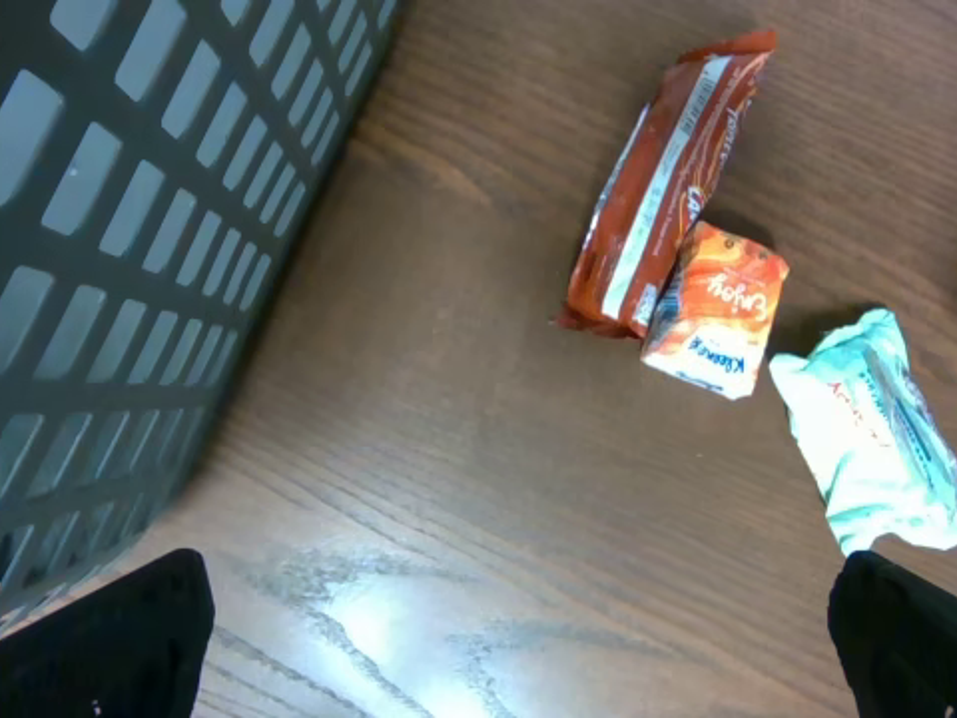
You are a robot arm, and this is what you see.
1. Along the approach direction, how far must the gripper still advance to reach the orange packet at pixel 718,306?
0.215m
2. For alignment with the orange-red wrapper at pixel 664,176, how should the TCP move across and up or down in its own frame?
right 0.071m / up 0.014m
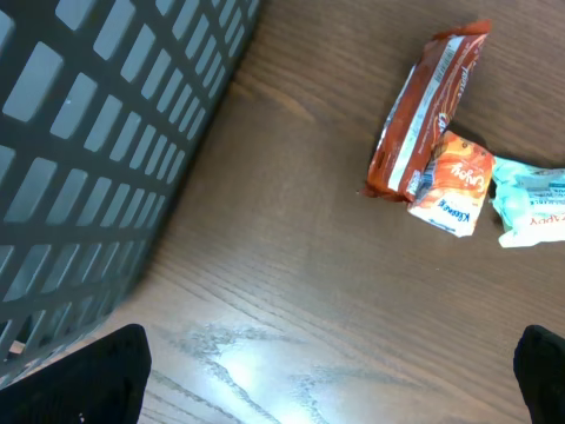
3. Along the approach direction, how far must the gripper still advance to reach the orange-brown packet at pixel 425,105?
0.249m
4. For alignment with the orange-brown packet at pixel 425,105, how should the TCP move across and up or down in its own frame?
right 0.078m / up 0.013m
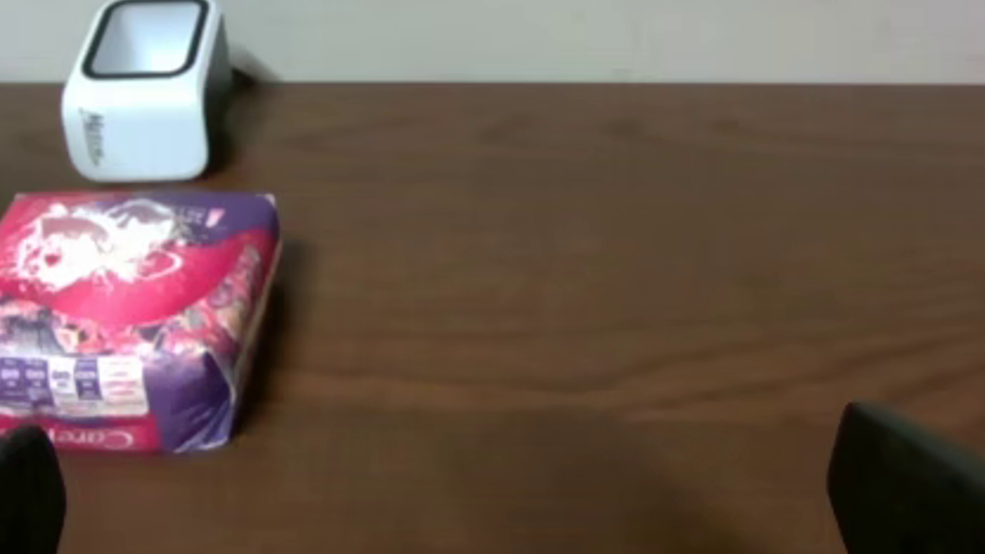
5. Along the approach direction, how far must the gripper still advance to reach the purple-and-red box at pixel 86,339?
0.162m
